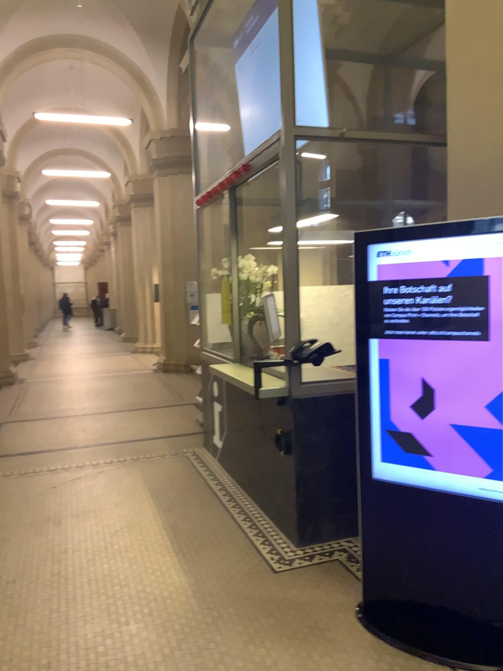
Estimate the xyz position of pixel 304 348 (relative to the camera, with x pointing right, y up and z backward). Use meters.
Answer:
(0.32, -0.12, -3.30)

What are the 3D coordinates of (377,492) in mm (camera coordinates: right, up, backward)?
(597, -774, -2631)

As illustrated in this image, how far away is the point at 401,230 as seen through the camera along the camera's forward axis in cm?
249

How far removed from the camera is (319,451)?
342 centimetres

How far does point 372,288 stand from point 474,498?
101cm

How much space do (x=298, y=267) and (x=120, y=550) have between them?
2009 millimetres

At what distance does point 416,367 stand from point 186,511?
2.19 m

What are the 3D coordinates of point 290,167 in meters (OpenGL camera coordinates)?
(0.24, 0.95, -3.30)

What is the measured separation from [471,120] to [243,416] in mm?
2551

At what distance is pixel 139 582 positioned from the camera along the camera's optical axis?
2998mm

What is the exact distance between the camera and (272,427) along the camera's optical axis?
3742 mm

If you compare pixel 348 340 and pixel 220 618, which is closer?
pixel 220 618

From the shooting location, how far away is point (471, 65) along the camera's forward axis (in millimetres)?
2812

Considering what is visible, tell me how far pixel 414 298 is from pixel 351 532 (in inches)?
66.5

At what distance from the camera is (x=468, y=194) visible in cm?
293

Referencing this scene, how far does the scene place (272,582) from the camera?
2949mm

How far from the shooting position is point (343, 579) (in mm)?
2961

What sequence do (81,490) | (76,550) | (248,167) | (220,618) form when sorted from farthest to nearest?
(81,490), (248,167), (76,550), (220,618)

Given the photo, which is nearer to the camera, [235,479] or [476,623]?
[476,623]

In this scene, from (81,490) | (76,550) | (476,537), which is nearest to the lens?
(476,537)

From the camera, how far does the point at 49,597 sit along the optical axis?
2881 mm

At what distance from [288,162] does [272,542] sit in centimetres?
227

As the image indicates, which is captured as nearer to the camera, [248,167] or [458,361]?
[458,361]
